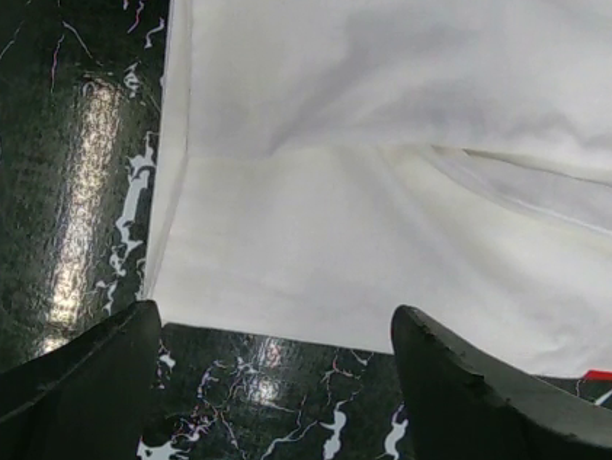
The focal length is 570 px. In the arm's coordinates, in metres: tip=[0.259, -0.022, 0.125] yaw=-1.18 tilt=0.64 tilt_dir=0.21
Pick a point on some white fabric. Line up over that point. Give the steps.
White fabric: at (457, 105)
Where the gripper would land: (245, 228)
Error right in the picture ≈ 0.095 m
Error up in the picture ≈ 0.056 m
Picture right, in the arm's axes = (cos(yaw), sin(yaw)) = (cos(-1.18), sin(-1.18)) = (0.381, -0.925)
Picture up, in the arm's axes = (-sin(yaw), cos(yaw)) = (0.925, 0.381)
Move = error right * picture right + error up * picture up = 0.095 * (0.381, -0.925) + 0.056 * (0.925, 0.381) = (0.088, -0.067) m
Target = tip + move = (0.259, -0.022) + (0.088, -0.067) = (0.347, -0.089) m
Distance to move = sqrt(0.088^2 + (-0.067)^2) = 0.111 m
Already lined up (within 0.02 m)? 0.111 >= 0.02, so no
